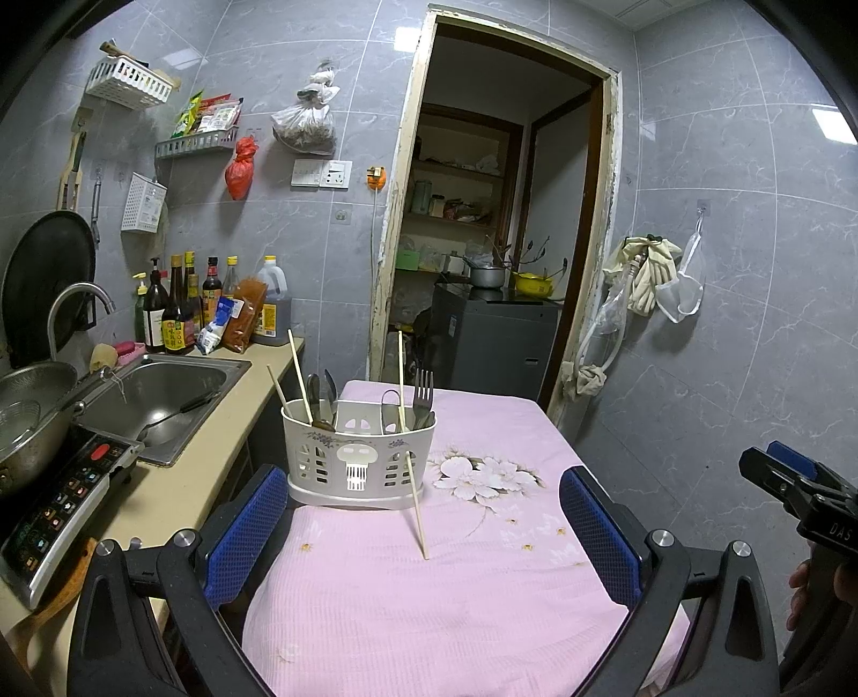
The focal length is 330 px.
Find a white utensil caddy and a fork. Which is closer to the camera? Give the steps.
White utensil caddy: pixel (355, 465), depth ≈ 37.0 cm
Fork: pixel (424, 405), depth ≈ 40.9 cm
Compare the depths: 37.0 < 40.9
Closer: white utensil caddy
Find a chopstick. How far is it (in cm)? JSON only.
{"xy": [409, 463], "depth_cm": 38.6}
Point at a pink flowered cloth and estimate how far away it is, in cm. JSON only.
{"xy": [508, 610], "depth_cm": 27.4}
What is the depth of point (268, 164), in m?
0.74
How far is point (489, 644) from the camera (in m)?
0.23
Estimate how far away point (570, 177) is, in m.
1.35
